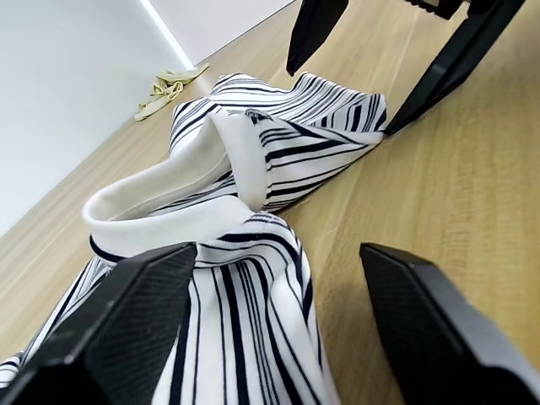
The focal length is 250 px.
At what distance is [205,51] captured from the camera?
89.4cm

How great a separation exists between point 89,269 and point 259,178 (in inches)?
6.23

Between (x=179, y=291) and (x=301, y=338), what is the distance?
4.9 cm

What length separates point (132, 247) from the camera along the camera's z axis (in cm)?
12.8

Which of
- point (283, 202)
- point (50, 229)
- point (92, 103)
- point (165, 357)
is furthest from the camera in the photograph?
point (92, 103)

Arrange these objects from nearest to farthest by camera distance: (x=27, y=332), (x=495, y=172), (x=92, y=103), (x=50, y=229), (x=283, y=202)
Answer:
(x=495, y=172) → (x=283, y=202) → (x=27, y=332) → (x=50, y=229) → (x=92, y=103)

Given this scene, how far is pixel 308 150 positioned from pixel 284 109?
0.110m

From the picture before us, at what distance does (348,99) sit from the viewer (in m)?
0.198

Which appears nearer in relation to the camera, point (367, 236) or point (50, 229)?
point (367, 236)

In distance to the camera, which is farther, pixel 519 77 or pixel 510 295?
pixel 519 77

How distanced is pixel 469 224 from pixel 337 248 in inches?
2.11

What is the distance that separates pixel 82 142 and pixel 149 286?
816 millimetres

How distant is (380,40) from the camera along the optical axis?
0.258 m

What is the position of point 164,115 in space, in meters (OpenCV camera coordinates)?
(-0.251, -0.236, 0.586)

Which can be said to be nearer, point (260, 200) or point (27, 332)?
point (260, 200)

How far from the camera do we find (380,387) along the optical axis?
84 mm

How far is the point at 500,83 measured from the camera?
0.140 m

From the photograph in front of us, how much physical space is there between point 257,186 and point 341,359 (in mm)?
92

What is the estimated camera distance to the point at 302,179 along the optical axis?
0.153 metres

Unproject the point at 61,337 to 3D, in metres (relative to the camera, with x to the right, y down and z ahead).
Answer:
(-0.042, 0.023, 0.050)

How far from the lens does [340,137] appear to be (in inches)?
6.10

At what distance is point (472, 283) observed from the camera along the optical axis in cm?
9.0

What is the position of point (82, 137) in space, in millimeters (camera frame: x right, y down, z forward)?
(-515, -218, 688)
